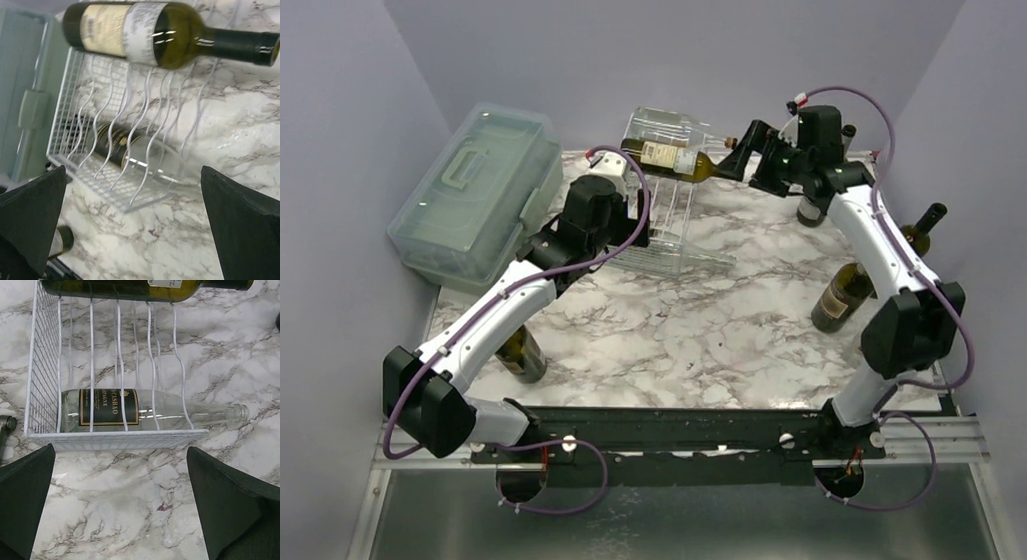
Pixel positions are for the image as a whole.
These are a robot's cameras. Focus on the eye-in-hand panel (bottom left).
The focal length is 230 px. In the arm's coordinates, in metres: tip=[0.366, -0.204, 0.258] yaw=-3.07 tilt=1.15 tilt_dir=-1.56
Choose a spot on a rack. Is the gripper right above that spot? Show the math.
Rack: pixel (117, 437)
Where the gripper would land: (108, 473)
Offset right in the picture ≈ 0.005 m
Offset up in the picture ≈ 0.032 m
Picture right, in the arm's axes = (cos(yaw), sin(yaw)) = (cos(-3.07), sin(-3.07)) = (-0.997, -0.072)
Picture up, in the arm's axes = (-sin(yaw), cos(yaw)) = (0.072, -0.997)
Move = offset right * picture right + offset up * picture up = 0.005 * (-0.997, -0.072) + 0.032 * (0.072, -0.997) = (-0.003, -0.032) m
Goal = tip + move = (0.366, -0.204) + (-0.003, -0.032) = (0.363, -0.236) m
Length of the move = sqrt((-0.003)^2 + (-0.032)^2) = 0.032 m
Lined up (within 0.02 m)? 0.032 >= 0.02, so no
